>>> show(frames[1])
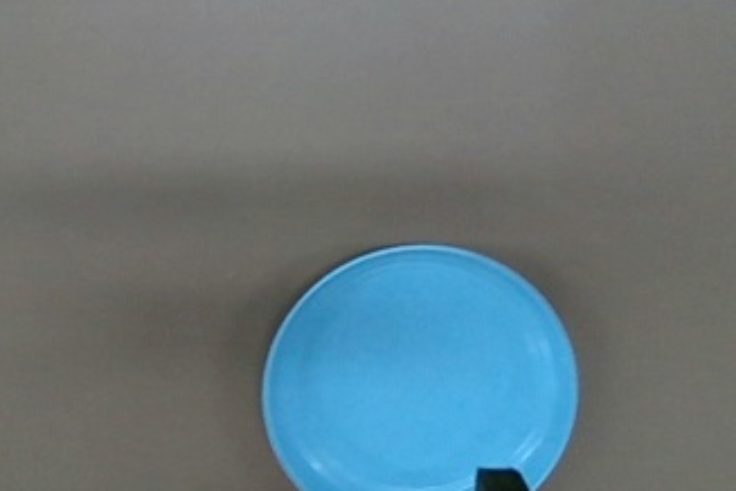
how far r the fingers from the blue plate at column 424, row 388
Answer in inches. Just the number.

16.8

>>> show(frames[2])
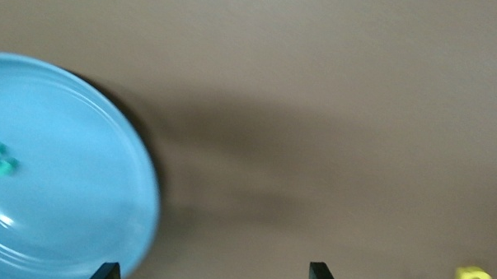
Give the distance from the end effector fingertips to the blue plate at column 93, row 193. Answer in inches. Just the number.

5.6

